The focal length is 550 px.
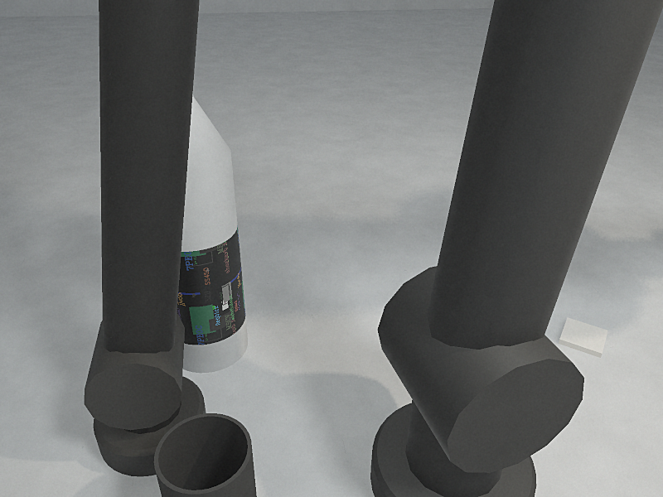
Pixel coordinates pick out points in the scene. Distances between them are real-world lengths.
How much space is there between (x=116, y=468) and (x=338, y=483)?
0.195m

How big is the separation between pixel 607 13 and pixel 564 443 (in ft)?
1.348

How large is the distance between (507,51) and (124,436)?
1.403ft

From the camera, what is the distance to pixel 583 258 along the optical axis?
0.797m

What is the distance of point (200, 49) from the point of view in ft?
6.085

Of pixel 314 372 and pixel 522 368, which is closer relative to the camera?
pixel 522 368

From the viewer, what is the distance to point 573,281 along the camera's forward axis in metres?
0.749

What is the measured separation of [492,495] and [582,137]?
0.976 ft

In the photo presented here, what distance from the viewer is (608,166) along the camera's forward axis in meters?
1.075

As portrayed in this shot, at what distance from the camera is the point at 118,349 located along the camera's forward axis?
0.437 metres

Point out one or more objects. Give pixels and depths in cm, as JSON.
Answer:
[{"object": "tile", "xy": [583, 337], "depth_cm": 64.3}]

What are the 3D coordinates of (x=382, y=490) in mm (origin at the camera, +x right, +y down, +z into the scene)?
(41, 196, 447)

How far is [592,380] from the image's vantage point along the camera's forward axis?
594mm

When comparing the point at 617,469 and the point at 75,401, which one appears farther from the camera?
the point at 75,401

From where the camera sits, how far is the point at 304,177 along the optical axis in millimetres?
1015

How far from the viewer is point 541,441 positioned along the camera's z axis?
39.1 cm

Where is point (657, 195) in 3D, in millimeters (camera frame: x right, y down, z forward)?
(573, -94, 974)

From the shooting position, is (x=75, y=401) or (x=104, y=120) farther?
(x=75, y=401)
